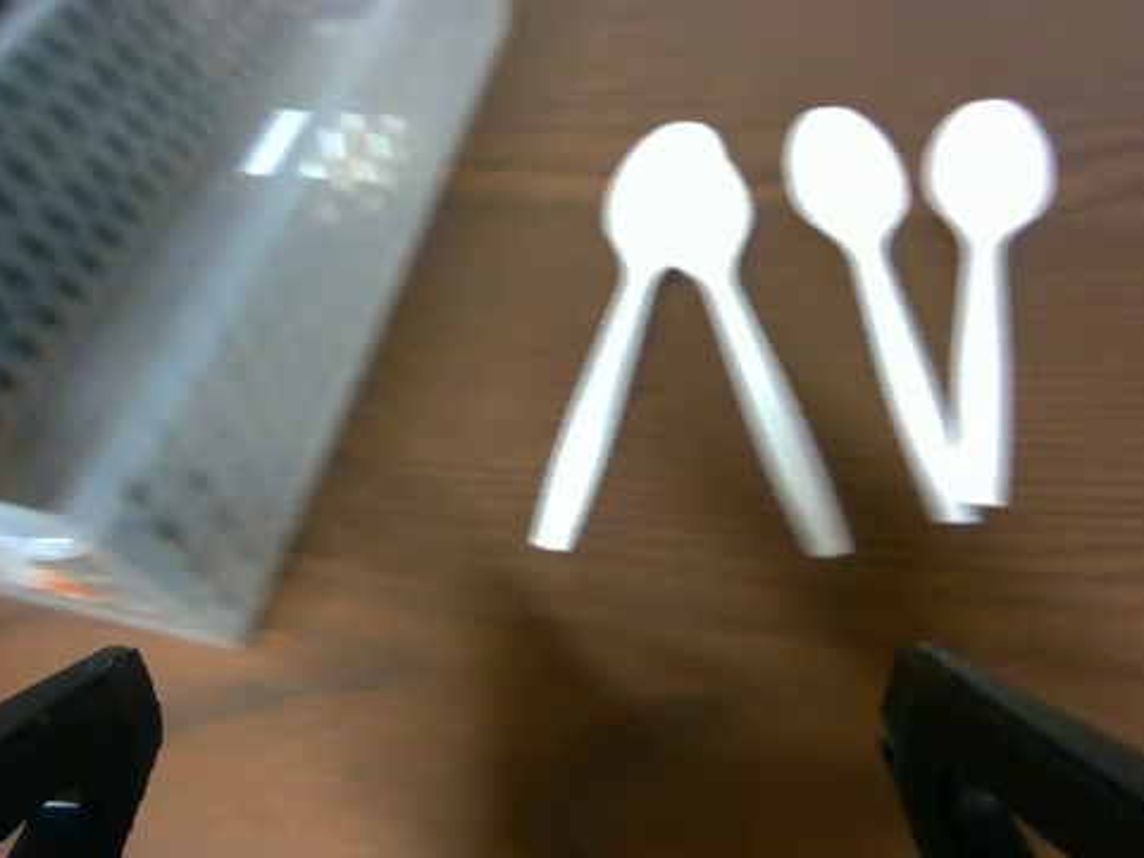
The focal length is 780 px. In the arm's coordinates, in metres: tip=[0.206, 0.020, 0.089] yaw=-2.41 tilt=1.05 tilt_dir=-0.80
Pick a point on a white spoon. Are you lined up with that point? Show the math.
White spoon: pixel (992, 179)
Going straight down, the gripper lands at: (541, 834)
Gap right in the picture ≈ 0.167 m
Gap up in the picture ≈ 0.206 m
Picture right, in the arm's axes = (cos(yaw), sin(yaw)) = (cos(-2.41), sin(-2.41)) = (-0.744, -0.668)
Picture up, in the arm's axes = (-sin(yaw), cos(yaw)) = (0.668, -0.744)
Move = gap right × picture right + gap up × picture up = 0.167 × (-0.744, -0.668) + 0.206 × (0.668, -0.744) = (0.013, -0.265) m
Target = tip + move = (0.206, 0.020) + (0.013, -0.265) = (0.219, -0.245) m
Length of the move = √(0.013² + (-0.265)²) = 0.265 m
Lined up (within 0.02 m)? 0.265 ≥ 0.02, so no
